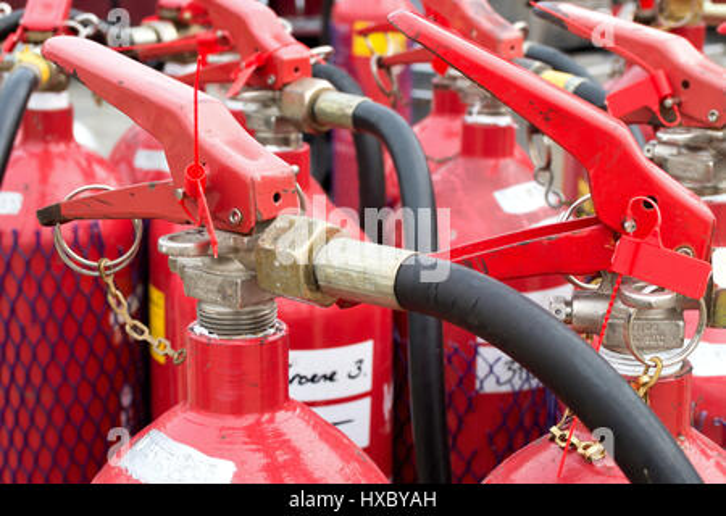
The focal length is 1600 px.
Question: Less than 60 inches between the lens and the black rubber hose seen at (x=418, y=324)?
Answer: yep

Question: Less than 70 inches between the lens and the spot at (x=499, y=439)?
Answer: yep

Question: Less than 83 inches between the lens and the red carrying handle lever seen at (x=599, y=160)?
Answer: yep

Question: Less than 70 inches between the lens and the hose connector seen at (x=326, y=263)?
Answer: yep

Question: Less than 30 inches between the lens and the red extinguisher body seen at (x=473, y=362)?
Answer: nope

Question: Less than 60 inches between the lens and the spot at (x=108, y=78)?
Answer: yep

